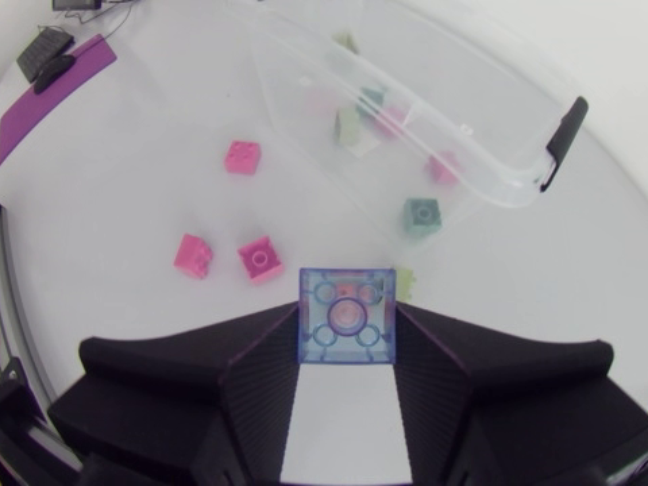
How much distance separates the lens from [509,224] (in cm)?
30.9

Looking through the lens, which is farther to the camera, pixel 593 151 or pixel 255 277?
pixel 593 151

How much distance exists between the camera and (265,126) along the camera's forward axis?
0.350 m

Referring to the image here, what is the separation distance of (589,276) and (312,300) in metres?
0.393

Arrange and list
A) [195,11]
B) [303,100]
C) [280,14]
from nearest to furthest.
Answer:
1. [280,14]
2. [303,100]
3. [195,11]

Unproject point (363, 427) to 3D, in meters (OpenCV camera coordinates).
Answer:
(0.031, 0.159, 0.229)

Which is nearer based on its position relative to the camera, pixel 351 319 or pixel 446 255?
pixel 351 319

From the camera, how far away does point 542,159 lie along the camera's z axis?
0.124m

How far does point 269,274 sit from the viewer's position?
0.262m

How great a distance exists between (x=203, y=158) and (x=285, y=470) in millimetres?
332

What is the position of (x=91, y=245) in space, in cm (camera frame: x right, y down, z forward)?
(-27.2, 0.6, 28.2)

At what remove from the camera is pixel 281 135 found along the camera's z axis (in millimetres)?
342

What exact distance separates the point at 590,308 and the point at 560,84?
0.896 ft

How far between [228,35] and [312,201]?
386 millimetres

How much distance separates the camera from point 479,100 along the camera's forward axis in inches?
10.30

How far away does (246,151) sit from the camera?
0.309 m

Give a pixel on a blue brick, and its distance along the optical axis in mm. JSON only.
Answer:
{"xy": [348, 315], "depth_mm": 94}

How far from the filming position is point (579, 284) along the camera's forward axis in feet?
0.924
